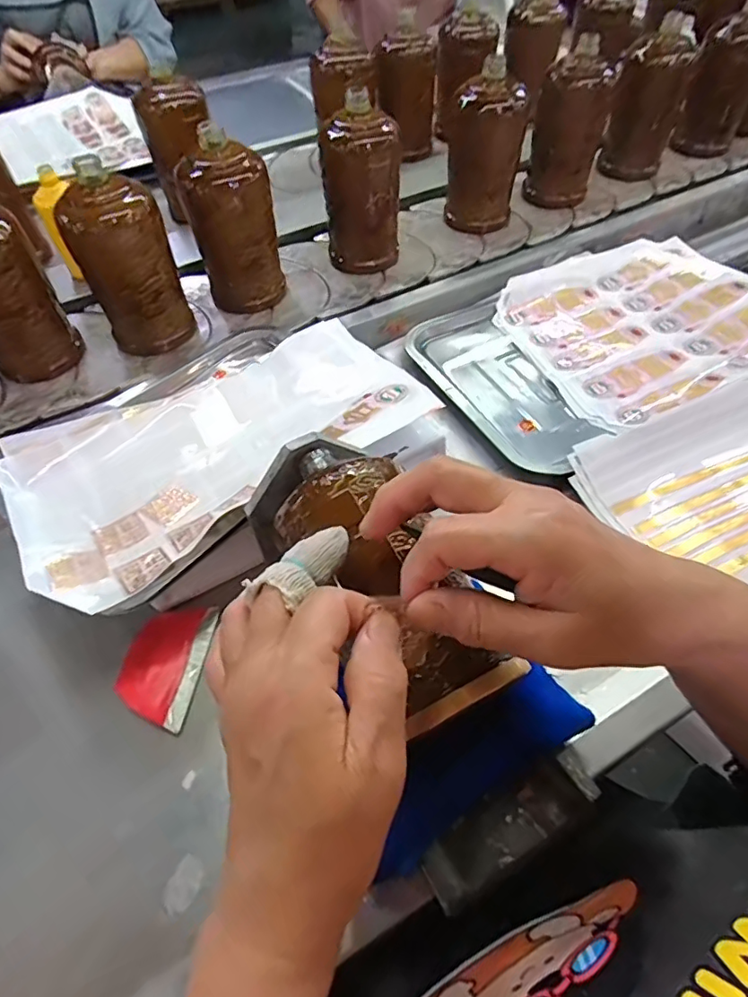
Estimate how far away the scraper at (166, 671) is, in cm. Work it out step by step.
Endpoints: (209, 608), (167, 731)
True size ≈ 9.4 cm
Size in the image = sqrt((209 - 167)^2 + (731 - 608)^2) = 130 px
Focal length ≈ 550 px
Distance from the camera = focal length * true size / size in the image = 550 * 9.4 / 130 = 39.8 cm
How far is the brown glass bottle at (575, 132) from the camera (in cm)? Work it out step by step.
Endpoints: (593, 32), (549, 209)
True size ≈ 26.0 cm
Size in the image = sqrt((593 - 549)^2 + (209 - 32)^2) = 182 px
Distance from the camera = focal length * true size / size in the image = 550 * 26.0 / 182 = 78.6 cm
